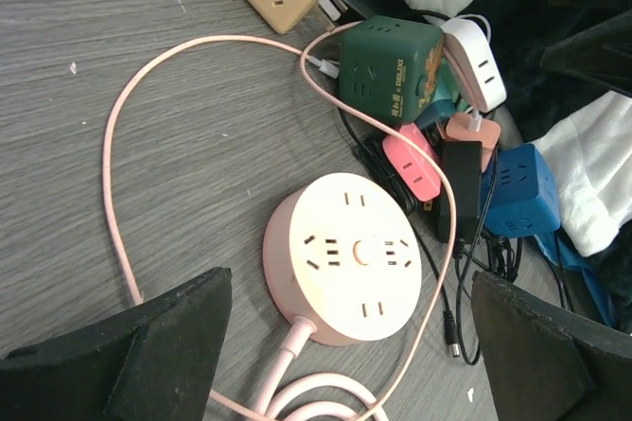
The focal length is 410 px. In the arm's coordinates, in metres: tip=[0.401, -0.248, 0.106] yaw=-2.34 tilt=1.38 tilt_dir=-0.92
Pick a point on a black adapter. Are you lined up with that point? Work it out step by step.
Black adapter: pixel (462, 153)
Where the gripper would land if lowered straight down: (246, 322)
Gap right in the picture ≈ 0.140 m
Gap up in the picture ≈ 0.144 m
Picture right, in the arm's axes = (cos(yaw), sin(yaw)) = (cos(-2.34), sin(-2.34)) = (-0.696, -0.718)
Picture up, in the arm's axes = (-sin(yaw), cos(yaw)) = (0.718, -0.696)
Move = gap right · picture right + gap up · picture up = 0.140 · (-0.696, -0.718) + 0.144 · (0.718, -0.696) = (0.006, -0.201) m
Goal = tip + move = (0.401, -0.248) + (0.006, -0.201) = (0.407, -0.449) m
Length of the move = √(0.006² + (-0.201)²) = 0.201 m
Lined up (within 0.02 m)? 0.201 ≥ 0.02, so no
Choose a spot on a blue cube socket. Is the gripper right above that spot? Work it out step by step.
Blue cube socket: pixel (523, 215)
Where the gripper would land if lowered straight down: (246, 322)
Gap right in the picture ≈ 0.220 m
Gap up in the picture ≈ 0.117 m
Picture right, in the arm's axes = (cos(yaw), sin(yaw)) = (cos(-2.34), sin(-2.34)) = (-0.696, -0.718)
Picture up, in the arm's axes = (-sin(yaw), cos(yaw)) = (0.718, -0.696)
Move = gap right · picture right + gap up · picture up = 0.220 · (-0.696, -0.718) + 0.117 · (0.718, -0.696) = (-0.069, -0.239) m
Goal = tip + move = (0.401, -0.248) + (-0.069, -0.239) = (0.332, -0.487) m
Length of the move = √((-0.069)² + (-0.239)²) = 0.249 m
Lined up (within 0.02 m)? 0.249 ≥ 0.02, so no
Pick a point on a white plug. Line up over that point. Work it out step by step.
White plug: pixel (467, 46)
Where the gripper would land if lowered straight down: (246, 322)
Gap right in the picture ≈ 0.091 m
Gap up in the picture ≈ 0.182 m
Picture right, in the arm's axes = (cos(yaw), sin(yaw)) = (cos(-2.34), sin(-2.34)) = (-0.696, -0.718)
Picture up, in the arm's axes = (-sin(yaw), cos(yaw)) = (0.718, -0.696)
Move = gap right · picture right + gap up · picture up = 0.091 · (-0.696, -0.718) + 0.182 · (0.718, -0.696) = (0.067, -0.192) m
Goal = tip + move = (0.401, -0.248) + (0.067, -0.192) = (0.468, -0.440) m
Length of the move = √(0.067² + (-0.192)²) = 0.203 m
Lined up before moving (within 0.02 m)? 0.203 ≥ 0.02, so no
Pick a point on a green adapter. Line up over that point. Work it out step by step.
Green adapter: pixel (392, 47)
Where the gripper would land if lowered straight down: (246, 322)
Gap right in the picture ≈ 0.044 m
Gap up in the picture ≈ 0.168 m
Picture right, in the arm's axes = (cos(yaw), sin(yaw)) = (cos(-2.34), sin(-2.34)) = (-0.696, -0.718)
Picture up, in the arm's axes = (-sin(yaw), cos(yaw)) = (0.718, -0.696)
Move = gap right · picture right + gap up · picture up = 0.044 · (-0.696, -0.718) + 0.168 · (0.718, -0.696) = (0.090, -0.149) m
Goal = tip + move = (0.401, -0.248) + (0.090, -0.149) = (0.491, -0.397) m
Length of the move = √(0.090² + (-0.149)²) = 0.174 m
Lined up before moving (within 0.02 m)? 0.174 ≥ 0.02, so no
